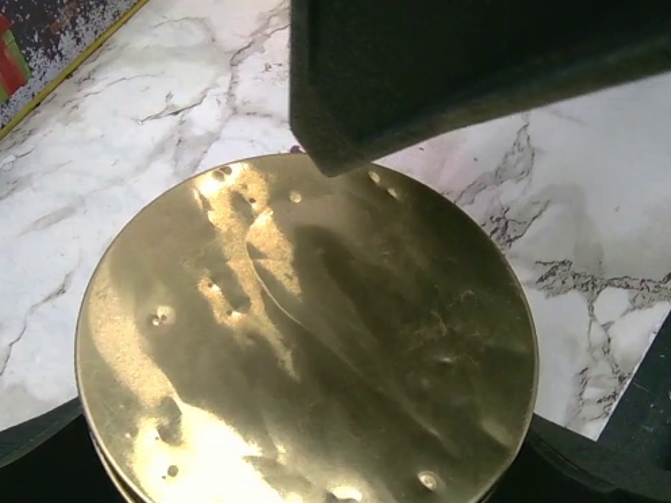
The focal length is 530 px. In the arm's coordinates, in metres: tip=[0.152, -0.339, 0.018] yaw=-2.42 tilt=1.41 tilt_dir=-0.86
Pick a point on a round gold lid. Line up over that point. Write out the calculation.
Round gold lid: at (308, 357)
Where the gripper would land: (296, 387)
Gap right in the picture ≈ 0.001 m
Gap up in the picture ≈ -0.020 m, ignoring height (the point only appears above the landing spot because of the viewpoint)
Picture right, in the arm's axes = (cos(yaw), sin(yaw)) = (cos(-2.42), sin(-2.42)) = (-0.751, -0.661)
Picture up, in the arm's axes = (-sin(yaw), cos(yaw)) = (0.661, -0.751)
Move = gap right · picture right + gap up · picture up = 0.001 · (-0.751, -0.661) + (-0.020) · (0.661, -0.751) = (-0.014, 0.014) m
Target = tip + move = (0.152, -0.339) + (-0.014, 0.014) = (0.138, -0.325) m
Distance to move = √((-0.014)² + 0.014²) = 0.01980 m
Already lined up (within 0.02 m)? 0.01980 < 0.02, so yes
